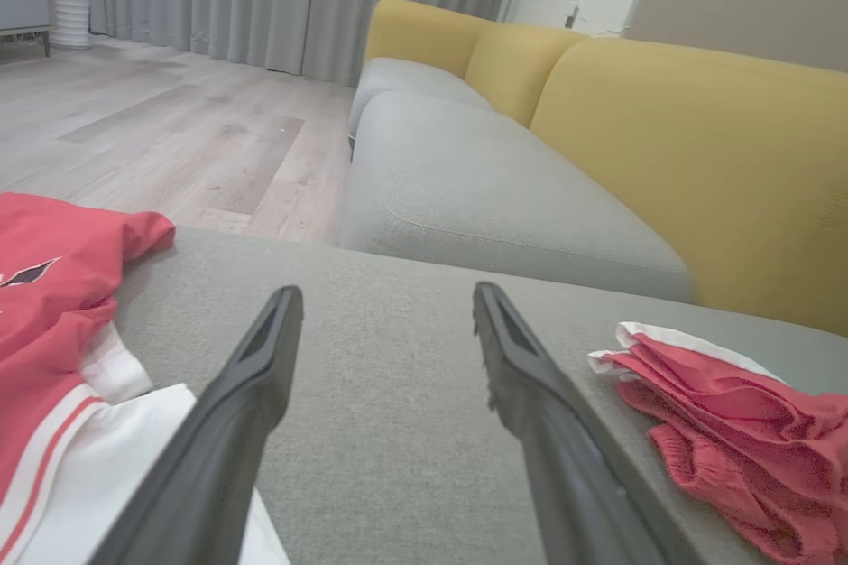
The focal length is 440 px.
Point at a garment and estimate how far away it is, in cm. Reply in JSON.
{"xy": [779, 453], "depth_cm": 21.9}
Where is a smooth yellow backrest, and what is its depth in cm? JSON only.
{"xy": [784, 164], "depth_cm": 65.6}
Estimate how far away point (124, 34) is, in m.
3.409
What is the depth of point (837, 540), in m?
0.206
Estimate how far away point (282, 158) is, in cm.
176.7
